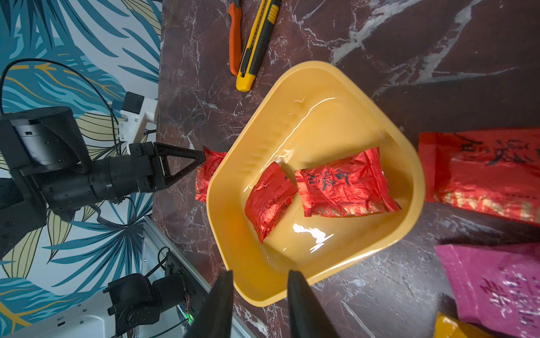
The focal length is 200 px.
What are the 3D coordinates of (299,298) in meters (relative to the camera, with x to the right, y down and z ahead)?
(0.011, 0.045, 0.077)

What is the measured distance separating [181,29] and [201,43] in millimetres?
110

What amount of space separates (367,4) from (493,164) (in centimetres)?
17.4

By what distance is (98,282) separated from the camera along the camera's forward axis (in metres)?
0.61

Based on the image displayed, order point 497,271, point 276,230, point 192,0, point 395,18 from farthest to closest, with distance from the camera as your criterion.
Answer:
1. point 192,0
2. point 276,230
3. point 395,18
4. point 497,271

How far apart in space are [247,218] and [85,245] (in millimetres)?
577

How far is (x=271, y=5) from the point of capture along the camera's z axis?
271 millimetres

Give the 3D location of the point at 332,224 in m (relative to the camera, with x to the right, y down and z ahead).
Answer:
(0.072, 0.059, 0.240)

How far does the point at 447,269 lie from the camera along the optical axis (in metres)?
0.17

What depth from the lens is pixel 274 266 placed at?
0.29 m

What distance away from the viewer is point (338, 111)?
231 mm

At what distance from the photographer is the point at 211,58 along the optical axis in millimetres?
394

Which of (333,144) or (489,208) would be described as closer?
(489,208)

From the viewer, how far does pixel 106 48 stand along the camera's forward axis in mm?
521

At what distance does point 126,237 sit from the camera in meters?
0.65

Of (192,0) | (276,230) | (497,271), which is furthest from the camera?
(192,0)

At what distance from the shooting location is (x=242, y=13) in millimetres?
331

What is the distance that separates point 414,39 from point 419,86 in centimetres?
4.0

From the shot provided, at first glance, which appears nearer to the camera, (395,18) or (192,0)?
(395,18)

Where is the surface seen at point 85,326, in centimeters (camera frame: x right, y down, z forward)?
(-30.7, 24.3, 32.5)

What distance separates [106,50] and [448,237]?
0.77m

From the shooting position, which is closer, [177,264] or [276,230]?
[276,230]

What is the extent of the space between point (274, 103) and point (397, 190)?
14.4cm
